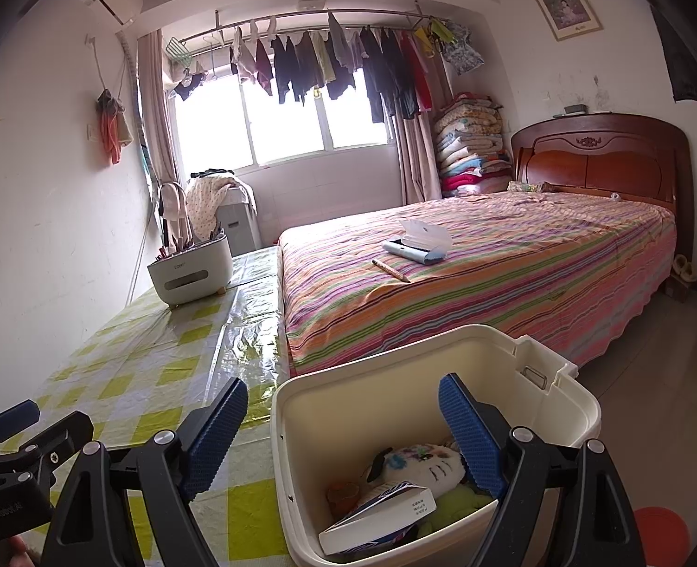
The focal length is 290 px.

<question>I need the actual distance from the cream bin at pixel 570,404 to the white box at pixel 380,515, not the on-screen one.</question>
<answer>0.159 metres</answer>
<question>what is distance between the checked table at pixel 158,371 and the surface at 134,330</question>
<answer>0.284 metres</answer>
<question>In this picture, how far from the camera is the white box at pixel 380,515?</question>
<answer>0.137 metres</answer>
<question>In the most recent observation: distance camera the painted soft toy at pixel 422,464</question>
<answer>0.201 metres</answer>
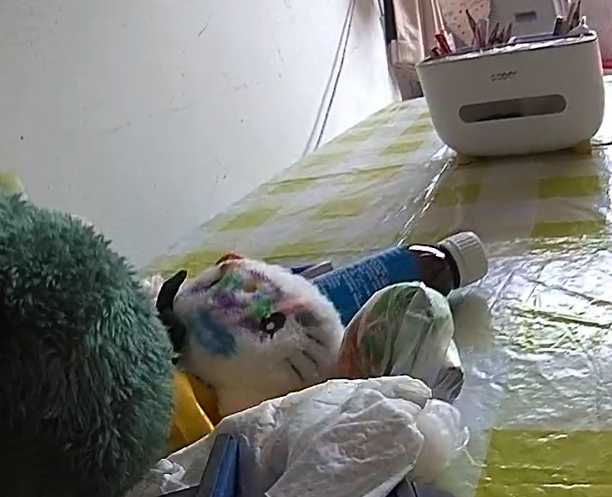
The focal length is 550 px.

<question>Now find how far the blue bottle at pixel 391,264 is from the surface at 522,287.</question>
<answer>0.084 metres</answer>
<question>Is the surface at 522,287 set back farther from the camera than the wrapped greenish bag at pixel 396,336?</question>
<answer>Yes</answer>
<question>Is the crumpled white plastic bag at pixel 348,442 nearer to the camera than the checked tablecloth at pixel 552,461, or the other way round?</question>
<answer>The crumpled white plastic bag</answer>
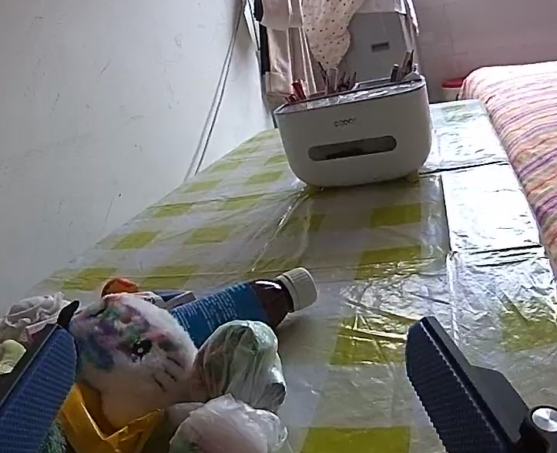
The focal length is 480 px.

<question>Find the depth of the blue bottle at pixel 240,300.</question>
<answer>0.329 metres</answer>
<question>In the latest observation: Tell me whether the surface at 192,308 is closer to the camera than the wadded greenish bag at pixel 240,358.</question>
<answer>No</answer>
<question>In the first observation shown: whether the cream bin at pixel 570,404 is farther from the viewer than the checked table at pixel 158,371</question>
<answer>No</answer>
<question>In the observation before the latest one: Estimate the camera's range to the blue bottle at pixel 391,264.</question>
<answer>0.295 metres</answer>
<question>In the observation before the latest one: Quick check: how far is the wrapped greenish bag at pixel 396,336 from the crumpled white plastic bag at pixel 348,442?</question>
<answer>0.115 metres</answer>
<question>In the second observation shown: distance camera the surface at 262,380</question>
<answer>0.221 metres</answer>
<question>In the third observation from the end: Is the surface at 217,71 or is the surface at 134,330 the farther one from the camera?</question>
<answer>The surface at 217,71</answer>
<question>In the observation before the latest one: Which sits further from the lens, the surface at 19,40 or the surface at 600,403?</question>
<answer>The surface at 19,40</answer>
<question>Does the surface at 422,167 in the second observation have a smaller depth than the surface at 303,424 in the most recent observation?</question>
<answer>No</answer>
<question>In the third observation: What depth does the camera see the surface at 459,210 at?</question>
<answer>0.475 metres</answer>
